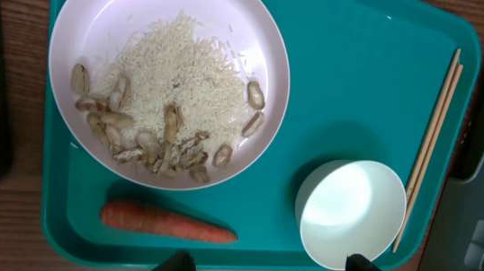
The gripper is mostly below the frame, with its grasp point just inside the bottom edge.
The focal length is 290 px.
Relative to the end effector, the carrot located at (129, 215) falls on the left.
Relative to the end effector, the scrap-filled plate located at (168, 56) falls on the left.
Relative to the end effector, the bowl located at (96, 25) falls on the left.
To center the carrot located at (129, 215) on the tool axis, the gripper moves 12.0 centimetres left and 7.7 centimetres down.
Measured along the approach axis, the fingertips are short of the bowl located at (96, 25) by 17.5 centimetres.
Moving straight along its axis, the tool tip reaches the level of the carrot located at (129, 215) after 13.1 centimetres.
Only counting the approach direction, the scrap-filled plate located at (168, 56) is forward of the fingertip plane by 18.3 centimetres.
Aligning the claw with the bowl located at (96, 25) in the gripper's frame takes 13.3 centimetres left and 6.9 centimetres up.
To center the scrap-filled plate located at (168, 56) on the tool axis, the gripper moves 8.4 centimetres left and 4.5 centimetres up.
